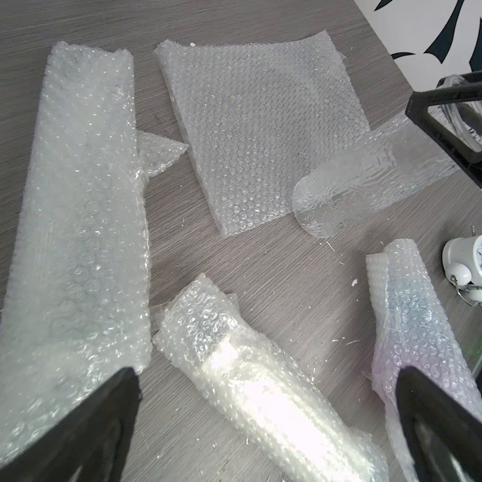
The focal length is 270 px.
For the long folded sheet at (79, 229), what's the left/right correction for the gripper in centimetres? Answer in a sentence. -> The left-right offset of the long folded sheet at (79, 229) with respect to the end effector is 13.4cm left.
I need the approach-axis distance from the fingertips to the long folded sheet at (79, 229). I need it in centimetres. Answer in a sentence. -> In the gripper's forward direction, the gap from the tips to the long folded sheet at (79, 229) measures 11.4cm.
